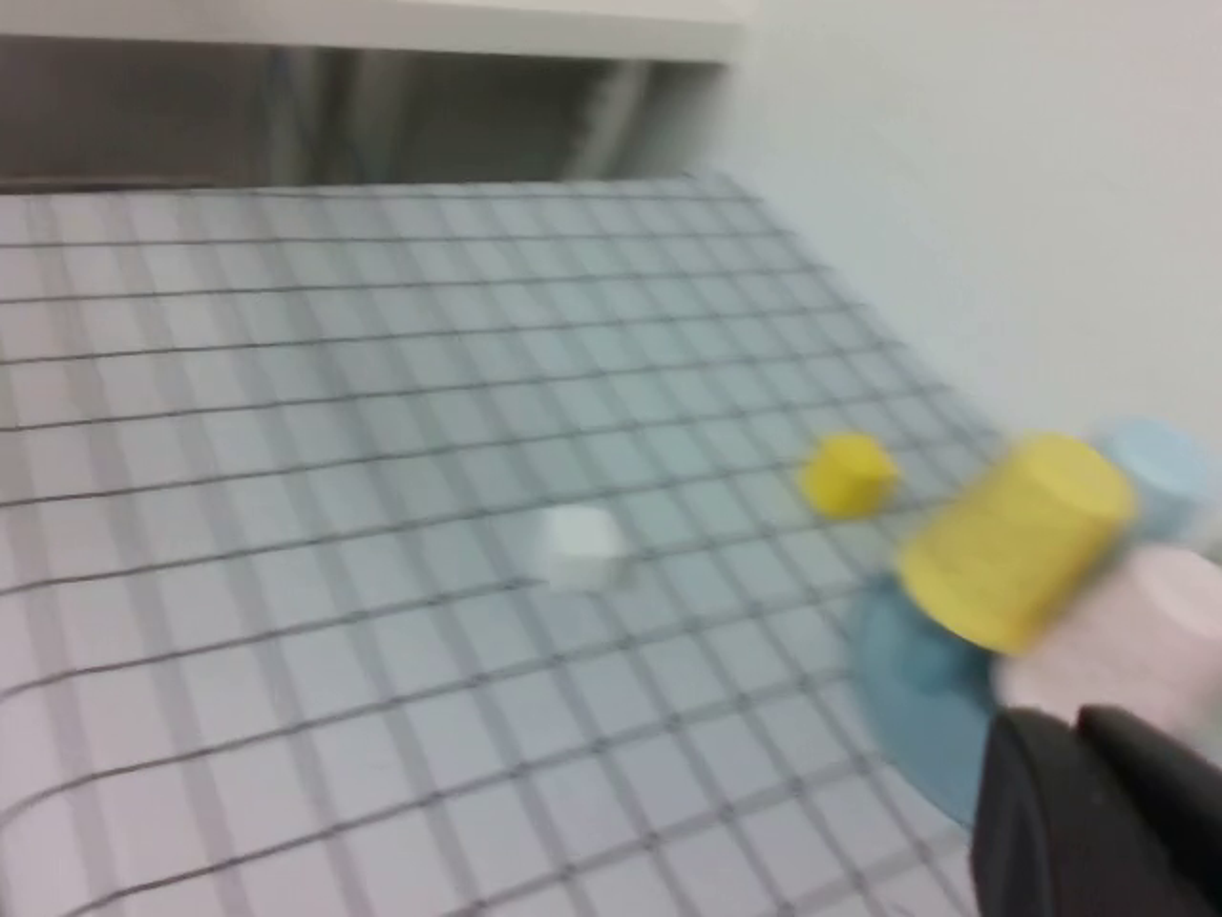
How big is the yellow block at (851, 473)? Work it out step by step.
Actual size: about 5.0 cm
Endpoints: (816, 509), (879, 445)
Size in pixels = sqrt((879 - 816)^2 + (509 - 445)^2) = 90 px
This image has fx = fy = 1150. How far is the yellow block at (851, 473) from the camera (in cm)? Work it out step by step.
Distance = focal length * actual size / size in pixels = 1150 * 5.0 / 90 = 63.9 cm
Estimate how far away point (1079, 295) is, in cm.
69.6
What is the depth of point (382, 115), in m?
0.925
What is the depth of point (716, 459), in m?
0.663
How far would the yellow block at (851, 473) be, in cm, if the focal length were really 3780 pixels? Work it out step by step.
Distance = focal length * actual size / size in pixels = 3780 * 5.0 / 90 = 210.0 cm
